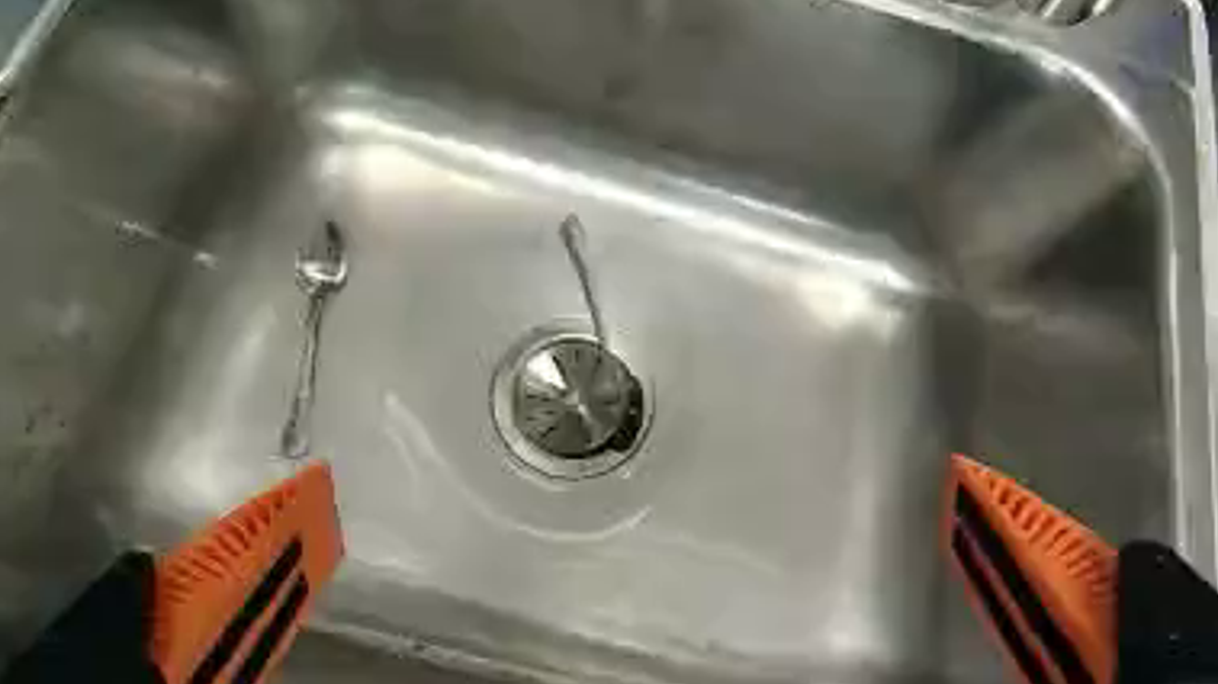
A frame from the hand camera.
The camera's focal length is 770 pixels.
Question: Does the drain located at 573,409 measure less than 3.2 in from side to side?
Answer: Nope.

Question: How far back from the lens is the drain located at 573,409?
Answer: 541 mm.

